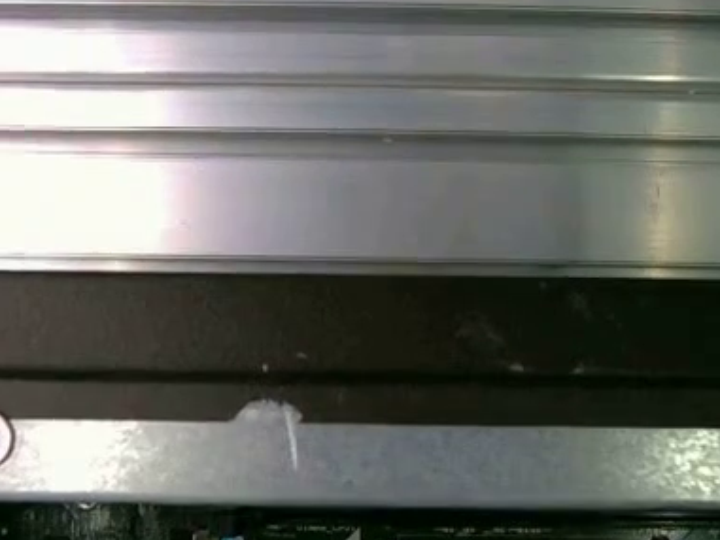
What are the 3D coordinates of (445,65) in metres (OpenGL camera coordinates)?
(0.027, 0.063, -0.236)

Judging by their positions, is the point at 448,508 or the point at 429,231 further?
the point at 429,231

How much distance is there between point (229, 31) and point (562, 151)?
0.361ft

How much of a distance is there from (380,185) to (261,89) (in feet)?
0.16

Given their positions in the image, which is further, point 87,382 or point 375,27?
point 375,27

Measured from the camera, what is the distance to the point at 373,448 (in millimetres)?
59

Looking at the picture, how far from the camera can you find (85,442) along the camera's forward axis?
6.0 centimetres

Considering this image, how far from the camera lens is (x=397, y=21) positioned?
23.7 cm

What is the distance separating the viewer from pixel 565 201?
23.3 cm

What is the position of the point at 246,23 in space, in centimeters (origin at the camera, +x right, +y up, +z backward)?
(-3.5, 7.6, -23.8)

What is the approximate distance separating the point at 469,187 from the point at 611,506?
18.2 cm

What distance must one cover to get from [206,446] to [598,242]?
7.59 inches

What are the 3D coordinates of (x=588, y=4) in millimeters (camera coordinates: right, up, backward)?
(72, 83, -236)

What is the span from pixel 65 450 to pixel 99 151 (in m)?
0.19

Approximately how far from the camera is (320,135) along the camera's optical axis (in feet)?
0.78

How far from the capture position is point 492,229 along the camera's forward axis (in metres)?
0.23

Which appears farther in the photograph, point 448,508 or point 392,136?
point 392,136

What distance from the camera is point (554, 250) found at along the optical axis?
231 mm

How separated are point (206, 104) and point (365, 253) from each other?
0.07 metres

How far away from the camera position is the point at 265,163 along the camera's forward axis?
0.774 ft

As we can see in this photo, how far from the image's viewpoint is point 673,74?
23.4cm

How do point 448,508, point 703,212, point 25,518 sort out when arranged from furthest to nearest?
point 703,212 > point 25,518 > point 448,508

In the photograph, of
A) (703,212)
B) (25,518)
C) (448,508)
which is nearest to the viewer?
(448,508)
